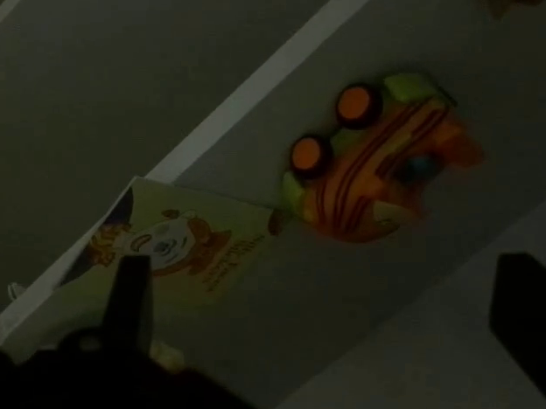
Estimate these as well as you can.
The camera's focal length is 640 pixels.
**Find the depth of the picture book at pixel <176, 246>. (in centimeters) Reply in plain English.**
42.6 cm from the camera.

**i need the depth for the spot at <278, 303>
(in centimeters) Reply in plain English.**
Depth: 56.1 cm.

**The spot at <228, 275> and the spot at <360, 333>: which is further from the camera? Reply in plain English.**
Farther: the spot at <360, 333>

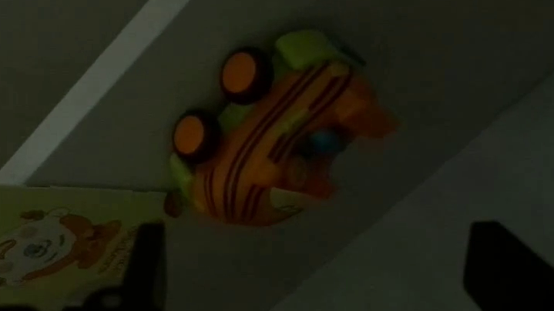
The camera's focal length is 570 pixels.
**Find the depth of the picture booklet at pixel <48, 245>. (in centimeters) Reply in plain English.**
30.8 cm from the camera.

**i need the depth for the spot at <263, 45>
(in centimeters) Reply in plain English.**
Depth: 29.1 cm.

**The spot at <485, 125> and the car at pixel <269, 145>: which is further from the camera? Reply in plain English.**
Farther: the spot at <485, 125>

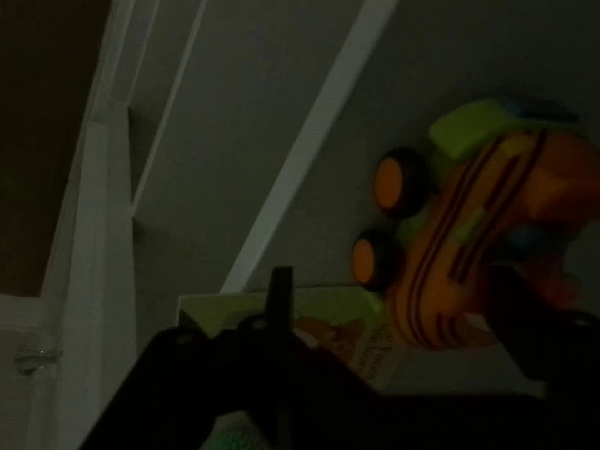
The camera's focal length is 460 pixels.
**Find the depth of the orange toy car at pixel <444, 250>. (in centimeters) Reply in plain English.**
18.0 cm from the camera.

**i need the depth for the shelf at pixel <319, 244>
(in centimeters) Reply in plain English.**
Depth: 21.1 cm.

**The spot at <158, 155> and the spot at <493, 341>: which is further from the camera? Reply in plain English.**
Farther: the spot at <158, 155>

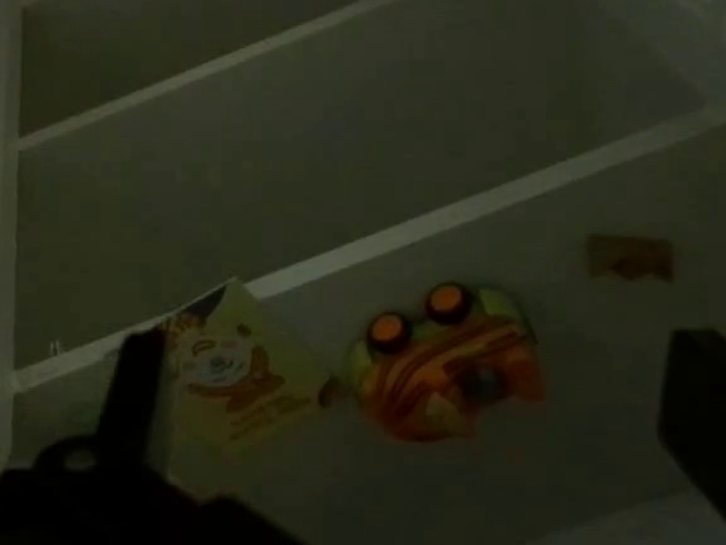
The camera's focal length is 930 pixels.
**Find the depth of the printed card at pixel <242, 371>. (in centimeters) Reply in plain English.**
61.7 cm from the camera.

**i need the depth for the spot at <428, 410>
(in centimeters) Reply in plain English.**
Depth: 60.2 cm.

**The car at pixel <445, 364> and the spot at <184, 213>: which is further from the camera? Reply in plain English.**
Farther: the spot at <184, 213>

